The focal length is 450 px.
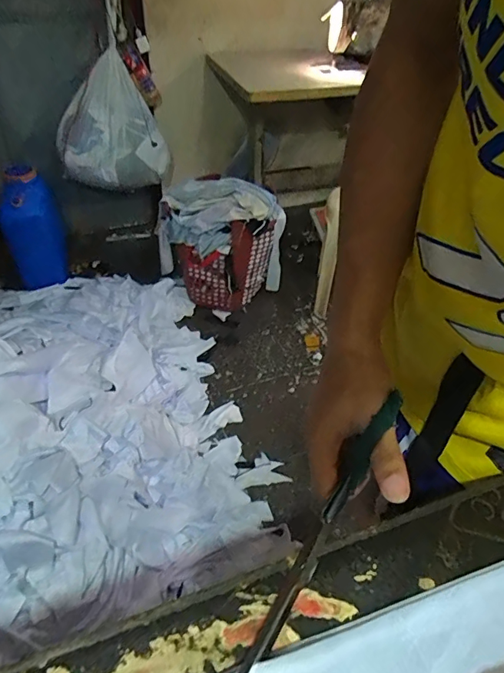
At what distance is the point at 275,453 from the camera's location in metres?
1.311

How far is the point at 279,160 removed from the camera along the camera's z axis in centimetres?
216.2

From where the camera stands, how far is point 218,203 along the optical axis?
1586 mm

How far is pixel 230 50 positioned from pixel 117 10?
18.17 inches

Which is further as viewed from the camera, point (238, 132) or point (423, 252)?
point (238, 132)

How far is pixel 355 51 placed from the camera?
1767 mm

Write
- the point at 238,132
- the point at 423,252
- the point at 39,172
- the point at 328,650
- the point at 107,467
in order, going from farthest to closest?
the point at 238,132 → the point at 39,172 → the point at 107,467 → the point at 423,252 → the point at 328,650

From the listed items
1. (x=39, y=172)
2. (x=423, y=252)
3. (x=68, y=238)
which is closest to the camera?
(x=423, y=252)

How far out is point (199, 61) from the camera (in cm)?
187.8

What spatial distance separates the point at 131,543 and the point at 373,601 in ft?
2.690

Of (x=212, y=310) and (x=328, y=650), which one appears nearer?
(x=328, y=650)

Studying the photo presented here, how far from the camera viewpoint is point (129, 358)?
1.378 meters

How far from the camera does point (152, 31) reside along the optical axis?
1.677 metres

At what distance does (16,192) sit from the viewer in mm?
1684

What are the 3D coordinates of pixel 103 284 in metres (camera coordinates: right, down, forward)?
(-0.607, -0.210, 1.822)

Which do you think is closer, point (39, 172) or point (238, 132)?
point (39, 172)

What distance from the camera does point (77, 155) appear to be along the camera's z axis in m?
1.691

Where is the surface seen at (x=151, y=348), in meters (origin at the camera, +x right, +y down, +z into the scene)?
(-0.351, 0.042, 1.558)

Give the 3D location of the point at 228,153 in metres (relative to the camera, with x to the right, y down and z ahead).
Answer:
(-0.115, -0.906, 2.211)

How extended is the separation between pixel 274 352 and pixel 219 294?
317mm

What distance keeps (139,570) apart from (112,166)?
4.812 feet

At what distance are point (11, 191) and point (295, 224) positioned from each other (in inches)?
47.68

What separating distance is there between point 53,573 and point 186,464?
0.431 meters
